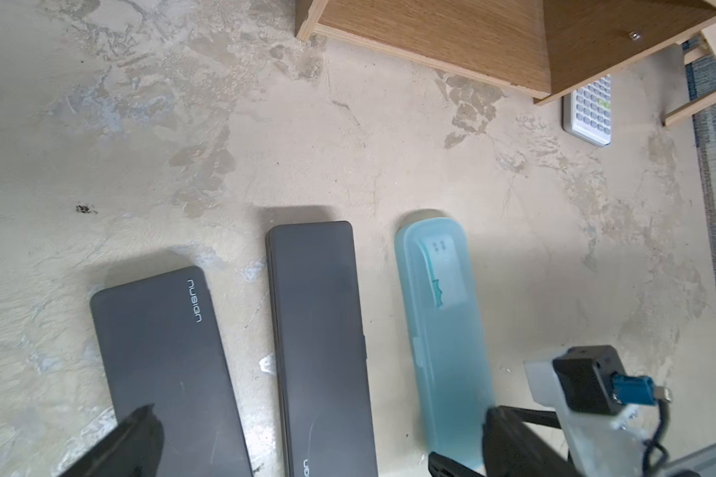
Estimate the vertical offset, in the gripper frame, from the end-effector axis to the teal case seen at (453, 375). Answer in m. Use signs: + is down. 0.156
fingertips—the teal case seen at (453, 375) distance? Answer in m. 0.248
